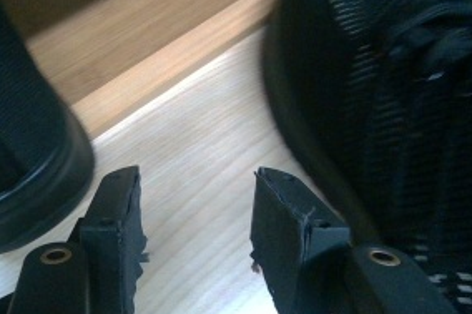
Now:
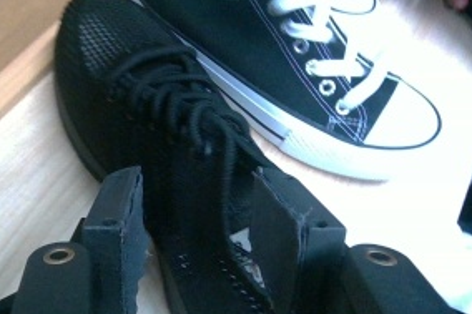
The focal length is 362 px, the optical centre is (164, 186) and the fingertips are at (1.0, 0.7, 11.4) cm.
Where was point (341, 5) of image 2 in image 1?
out of view
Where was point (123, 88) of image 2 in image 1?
[409, 45]
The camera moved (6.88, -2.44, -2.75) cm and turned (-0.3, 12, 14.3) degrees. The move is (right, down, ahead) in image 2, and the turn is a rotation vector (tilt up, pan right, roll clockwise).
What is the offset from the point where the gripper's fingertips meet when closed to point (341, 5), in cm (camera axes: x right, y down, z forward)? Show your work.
Same point in image 1: out of view, so can't triangulate
Estimated depth ≈ 26.1 cm
Right of the camera ≈ 12.9 cm
Down from the camera ≈ -13.2 cm
From the fingertips = (right, down, depth) - fingertips = (12.9, -13.2, 26.1) - (1.0, 0.7, 11.4) = (11.9, -13.9, 14.7) cm
If I closed now, would that point be between the fingertips? no
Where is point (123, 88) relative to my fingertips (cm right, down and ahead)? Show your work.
Same point in image 1: (409, 45)
Lens distortion: small
Corrected for the turn = (409, 45) rotated by (0.3, -12, -14.3) degrees = (275, 15)
Parallax in x = 275 - 123 = 152 px
Pixels from centre = 275 - 164 = 111 px
Depth = (focal length * move right - pixels from centre * move ahead) / parallax = (362 * 6.88 - 111 * (-2.75)) / 152 = (2490.56 - (-305.25)) / 152 = 2795.81 / 152 = 18.4 cm
Right of the camera = (x - centre x) * depth / focal length = (123 - 164) * 18.4 / 362 = -2.1 cm
Down from the camera = (y - centre y) * depth / focal length = (88 - 186) * 18.4 / 362 = -5.0 cm
From the fingertips = (right, down, depth) - fingertips = (-2.1, -5.0, 18.4) - (1.0, 0.7, 11.4) = (-3.1, -5.7, 7.0) cm
If I closed now, would that point be between the fingertips? no
